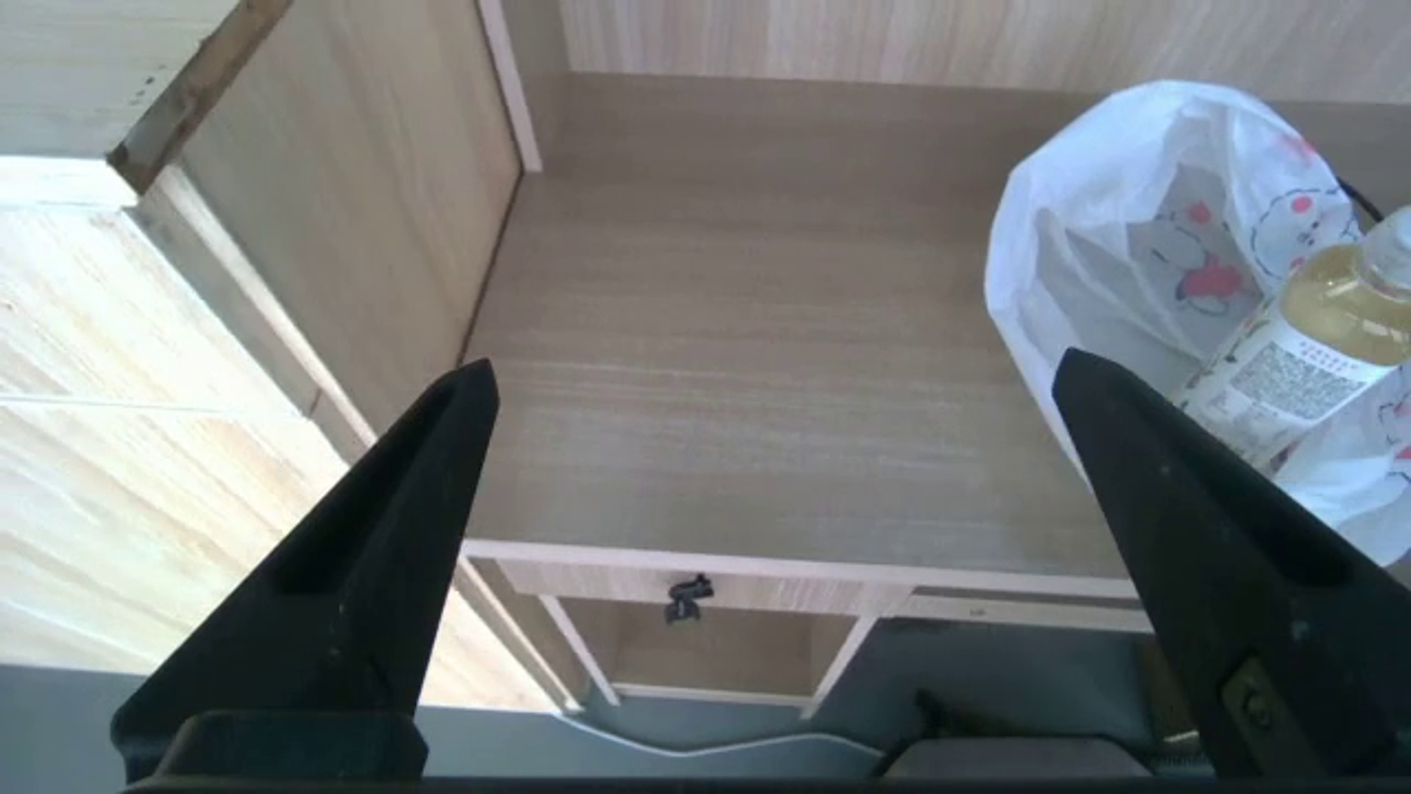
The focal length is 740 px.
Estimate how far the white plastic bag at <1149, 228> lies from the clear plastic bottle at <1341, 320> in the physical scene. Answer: 9.1 in
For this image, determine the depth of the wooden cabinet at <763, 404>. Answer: 19.0 in
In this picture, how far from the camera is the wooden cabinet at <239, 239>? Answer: 10.9 in
